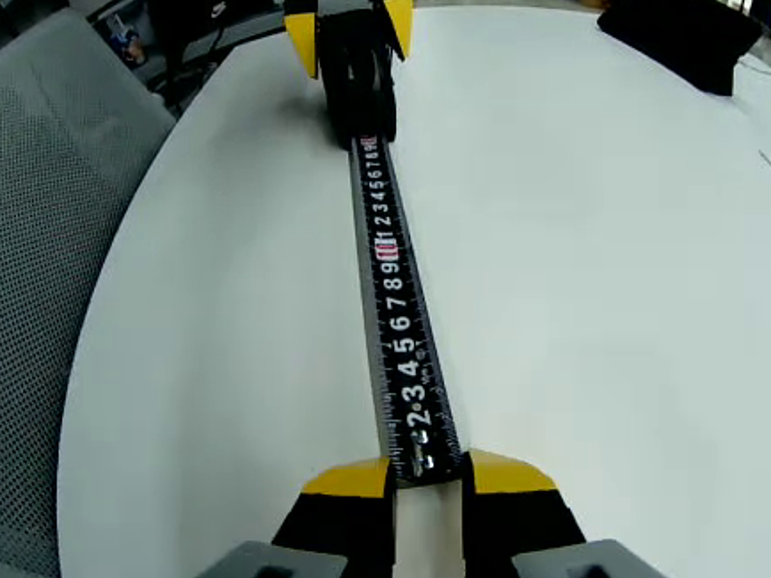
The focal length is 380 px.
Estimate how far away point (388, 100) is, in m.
0.216
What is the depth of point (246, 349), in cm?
15.6
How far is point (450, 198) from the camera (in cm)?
20.6
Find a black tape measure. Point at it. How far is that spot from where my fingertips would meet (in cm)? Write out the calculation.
Where the fingertips would meet: at (428, 453), depth ≈ 12.5 cm
Black tape measure: at (413, 404), depth ≈ 13.1 cm
Ahead = object depth - fingertip depth = 13.1 - 12.5 = 0.6 cm
Right of the fingertips ≈ -0.6 cm
Down from the fingertips ≈ -1.7 cm
Total distance = sqrt(ahead^2 + right^2 + down^2) = sqrt(0.6^2 + (-0.6)^2 + (-1.7)^2) = 1.9 cm
